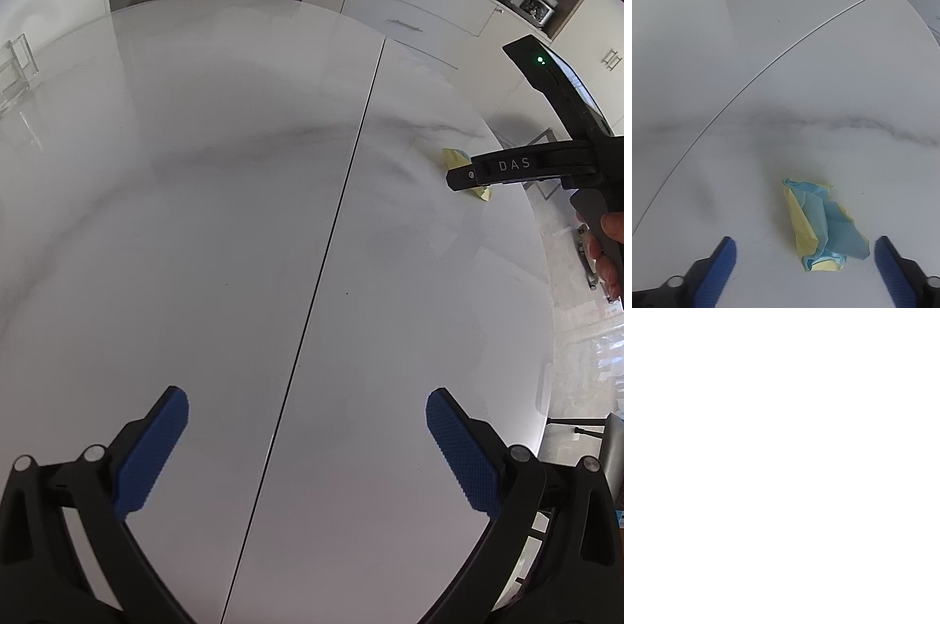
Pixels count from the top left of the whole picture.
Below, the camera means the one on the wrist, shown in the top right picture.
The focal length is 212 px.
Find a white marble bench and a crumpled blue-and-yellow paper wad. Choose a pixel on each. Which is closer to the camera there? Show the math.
White marble bench: at (839, 112), depth ≈ 15.6 cm
Crumpled blue-and-yellow paper wad: at (822, 226), depth ≈ 11.5 cm
Comparison: 11.5 < 15.6
Closer: crumpled blue-and-yellow paper wad
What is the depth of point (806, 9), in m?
0.184
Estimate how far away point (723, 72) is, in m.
0.164
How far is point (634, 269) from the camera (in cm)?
13.0
